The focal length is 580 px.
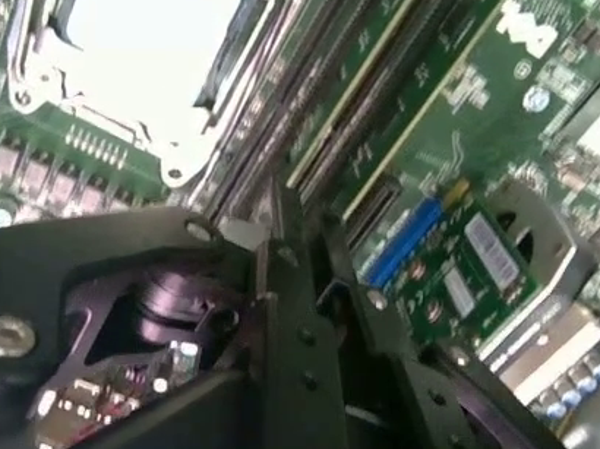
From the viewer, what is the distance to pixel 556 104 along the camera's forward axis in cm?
20.1

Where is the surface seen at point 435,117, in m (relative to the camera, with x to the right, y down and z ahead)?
(0.045, -0.036, 0.201)

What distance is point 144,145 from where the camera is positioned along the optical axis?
0.20 meters

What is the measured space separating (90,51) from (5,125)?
1.73 inches

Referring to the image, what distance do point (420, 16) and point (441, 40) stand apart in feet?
0.04

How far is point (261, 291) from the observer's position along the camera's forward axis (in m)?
0.11

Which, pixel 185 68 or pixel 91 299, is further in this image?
pixel 185 68

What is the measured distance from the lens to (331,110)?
0.19 meters

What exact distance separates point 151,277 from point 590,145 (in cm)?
16.1

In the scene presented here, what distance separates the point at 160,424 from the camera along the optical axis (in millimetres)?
73

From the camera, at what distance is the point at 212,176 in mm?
206

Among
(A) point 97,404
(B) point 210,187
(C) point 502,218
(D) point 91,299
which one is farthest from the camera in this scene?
(A) point 97,404

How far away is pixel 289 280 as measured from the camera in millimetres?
118

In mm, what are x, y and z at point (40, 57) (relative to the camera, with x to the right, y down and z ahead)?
(-82, -53, 180)

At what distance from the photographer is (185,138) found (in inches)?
7.69

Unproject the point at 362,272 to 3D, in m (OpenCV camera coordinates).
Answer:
(0.024, 0.019, 0.230)

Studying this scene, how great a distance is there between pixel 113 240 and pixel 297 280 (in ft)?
0.13

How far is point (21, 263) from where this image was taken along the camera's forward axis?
82mm

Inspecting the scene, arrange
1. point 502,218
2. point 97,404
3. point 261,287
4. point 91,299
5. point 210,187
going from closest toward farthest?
point 91,299 < point 261,287 < point 502,218 < point 210,187 < point 97,404

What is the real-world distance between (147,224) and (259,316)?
2.8 centimetres

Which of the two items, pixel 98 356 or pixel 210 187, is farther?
pixel 210 187

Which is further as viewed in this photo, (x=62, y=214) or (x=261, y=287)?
(x=62, y=214)

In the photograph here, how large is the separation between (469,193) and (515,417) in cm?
9.9
